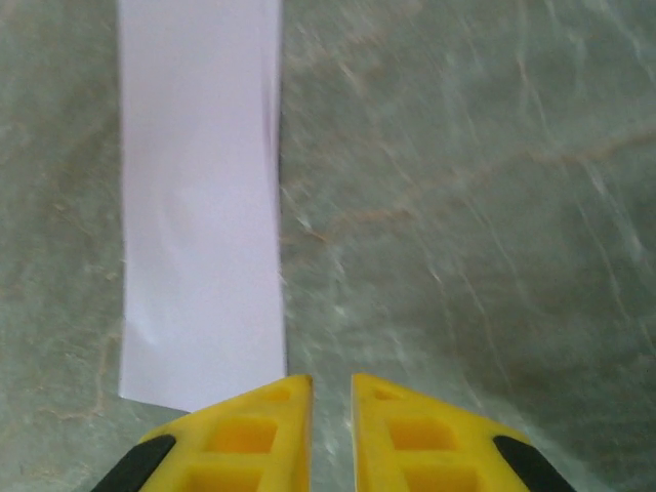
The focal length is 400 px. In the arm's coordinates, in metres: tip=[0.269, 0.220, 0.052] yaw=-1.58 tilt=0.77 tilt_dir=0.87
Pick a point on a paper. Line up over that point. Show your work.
Paper: at (203, 337)
Going straight down, the gripper lands at: (396, 362)
Error right in the picture ≈ -0.089 m
Error up in the picture ≈ -0.005 m (as if seen from straight overhead; perspective puts the point's pixel above the landing spot)
Picture right, in the arm's axes = (cos(yaw), sin(yaw)) = (cos(-1.58), sin(-1.58)) = (-0.009, -1.000)
Picture up, in the arm's axes = (-sin(yaw), cos(yaw)) = (1.000, -0.009)
Move = error right × picture right + error up × picture up = -0.089 × (-0.009, -1.000) + (-0.005) × (1.000, -0.009) = (-0.004, 0.089) m
New position = tip + move = (0.269, 0.220) + (-0.004, 0.089) = (0.265, 0.309) m
Length of the move = √((-0.004)² + 0.089²) = 0.089 m
Lined up before moving (within 0.02 m)? 0.089 ≥ 0.02, so no
